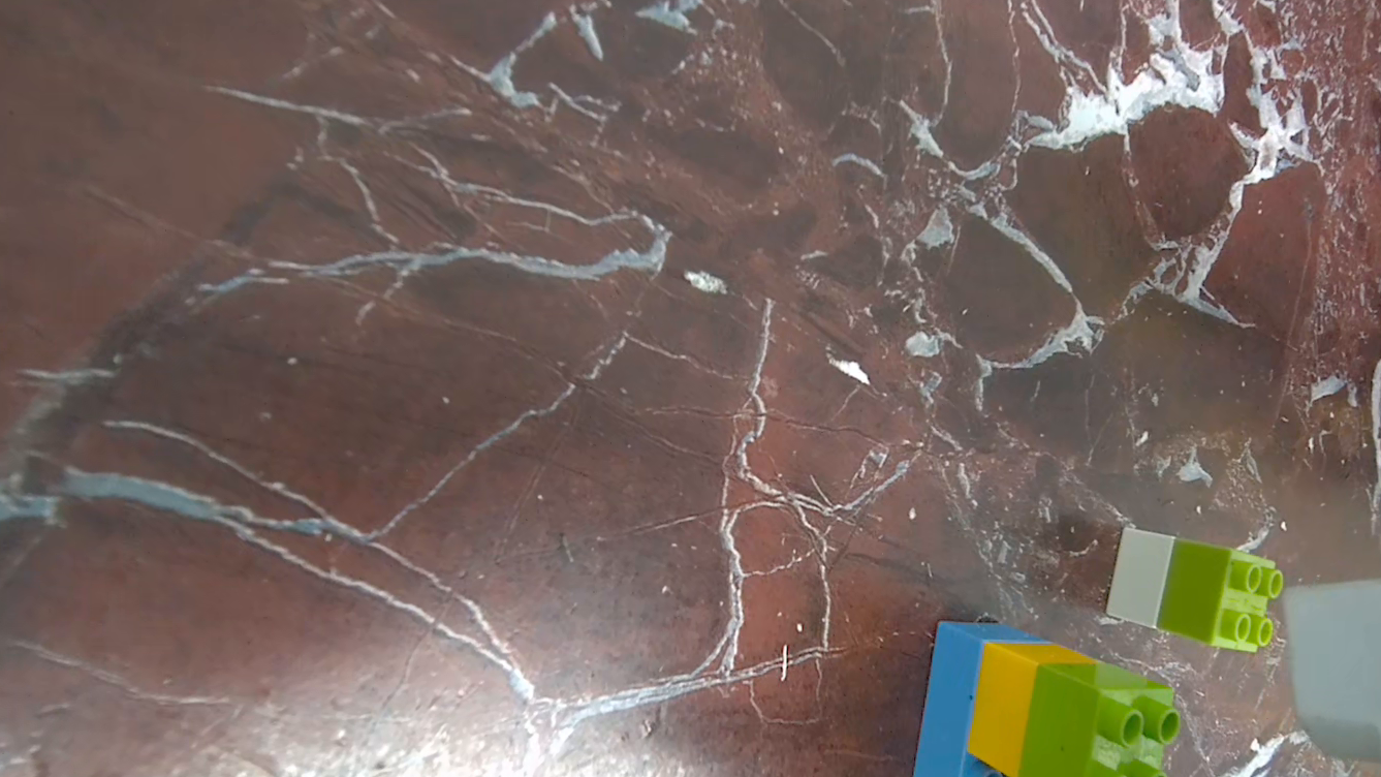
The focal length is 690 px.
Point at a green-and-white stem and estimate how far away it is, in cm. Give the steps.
Position in the image: (1187, 585)
Edge pixels: (1186, 637), (1205, 543)
Size in the image = sqrt((1205 - 1186)^2 + (637 - 543)^2) = 96 px
Real size: about 3.1 cm
Distance from the camera = focal length * real size / size in the image = 690 * 3.1 / 96 = 22.3 cm
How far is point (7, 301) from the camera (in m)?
0.113
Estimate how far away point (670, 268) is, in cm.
16.6
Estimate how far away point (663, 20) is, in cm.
15.9
